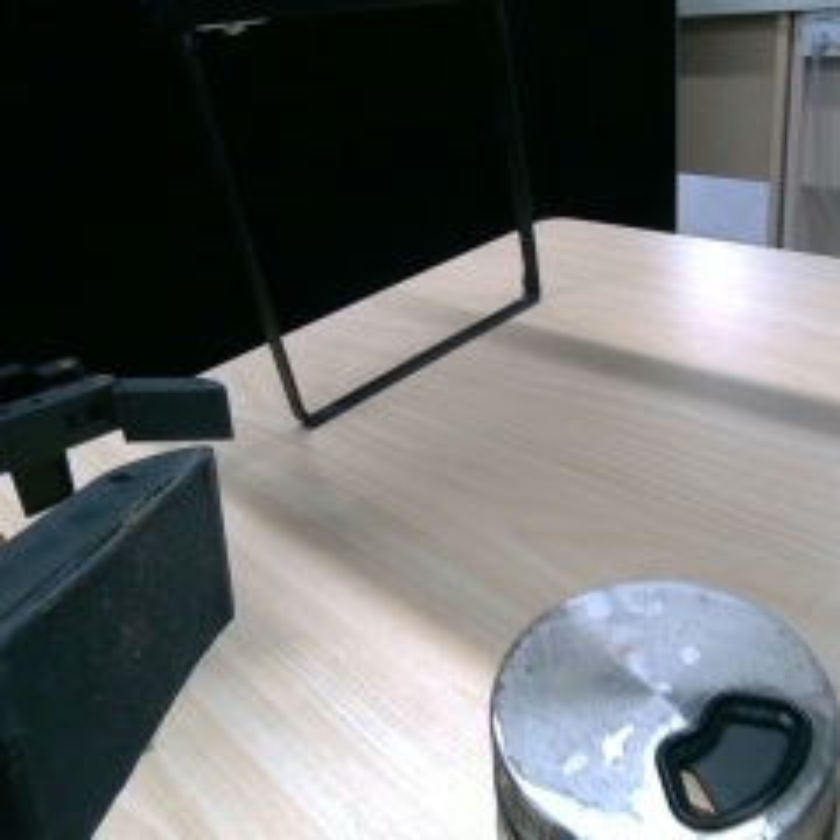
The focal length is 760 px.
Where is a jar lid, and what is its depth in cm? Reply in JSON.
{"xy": [666, 705], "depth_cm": 11.9}
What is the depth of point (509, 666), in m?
0.129
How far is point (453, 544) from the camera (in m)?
0.326
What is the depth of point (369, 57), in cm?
107.3
